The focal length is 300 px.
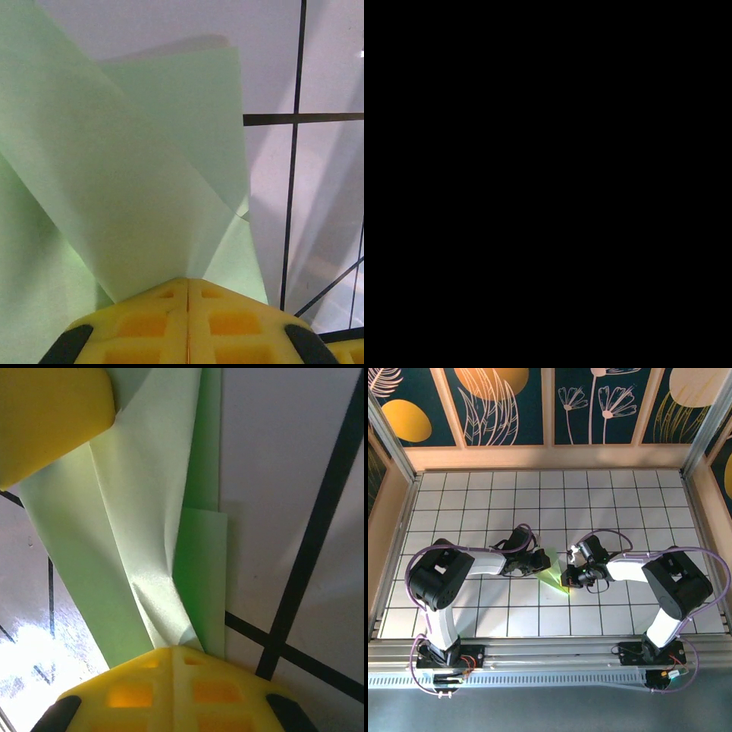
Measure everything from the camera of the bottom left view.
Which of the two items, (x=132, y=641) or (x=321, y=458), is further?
(x=132, y=641)

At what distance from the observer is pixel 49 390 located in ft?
0.217

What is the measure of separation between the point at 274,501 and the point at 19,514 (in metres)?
0.124

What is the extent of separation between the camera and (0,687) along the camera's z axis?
0.235 meters

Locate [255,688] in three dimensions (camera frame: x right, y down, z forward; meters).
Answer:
(0.016, 0.030, 0.066)

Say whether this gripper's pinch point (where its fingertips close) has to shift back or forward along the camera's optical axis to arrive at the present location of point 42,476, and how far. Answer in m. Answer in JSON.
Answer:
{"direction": "forward", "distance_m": 0.019}

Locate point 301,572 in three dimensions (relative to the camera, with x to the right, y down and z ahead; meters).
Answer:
(0.025, 0.005, 0.064)

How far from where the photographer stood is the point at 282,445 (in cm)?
6.1

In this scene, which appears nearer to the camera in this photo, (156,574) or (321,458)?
(321,458)

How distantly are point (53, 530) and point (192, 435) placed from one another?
72mm

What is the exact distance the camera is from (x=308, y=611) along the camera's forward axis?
0.065 m

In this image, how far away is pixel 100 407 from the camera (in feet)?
0.258

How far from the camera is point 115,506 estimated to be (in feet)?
0.296

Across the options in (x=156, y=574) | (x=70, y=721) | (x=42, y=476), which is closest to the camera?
(x=70, y=721)

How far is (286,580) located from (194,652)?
0.112 feet

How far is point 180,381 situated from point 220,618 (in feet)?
0.193

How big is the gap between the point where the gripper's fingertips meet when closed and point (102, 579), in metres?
0.038

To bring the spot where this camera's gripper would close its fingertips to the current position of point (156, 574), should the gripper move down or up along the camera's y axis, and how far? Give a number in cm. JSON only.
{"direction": "up", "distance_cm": 2.8}

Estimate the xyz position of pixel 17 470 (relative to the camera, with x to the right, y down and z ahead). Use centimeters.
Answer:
(-3.7, -1.8, 6.5)

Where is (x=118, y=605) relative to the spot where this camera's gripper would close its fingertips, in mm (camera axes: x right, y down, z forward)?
(-19, -16, 12)

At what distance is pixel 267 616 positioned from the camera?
7.2 cm

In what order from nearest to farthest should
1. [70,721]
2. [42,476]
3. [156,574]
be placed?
1. [70,721]
2. [156,574]
3. [42,476]

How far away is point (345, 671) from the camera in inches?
2.50

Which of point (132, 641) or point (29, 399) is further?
point (132, 641)

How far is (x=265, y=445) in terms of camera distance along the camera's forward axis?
2.48 inches

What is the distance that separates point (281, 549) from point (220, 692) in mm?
37

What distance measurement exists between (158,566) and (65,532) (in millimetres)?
47
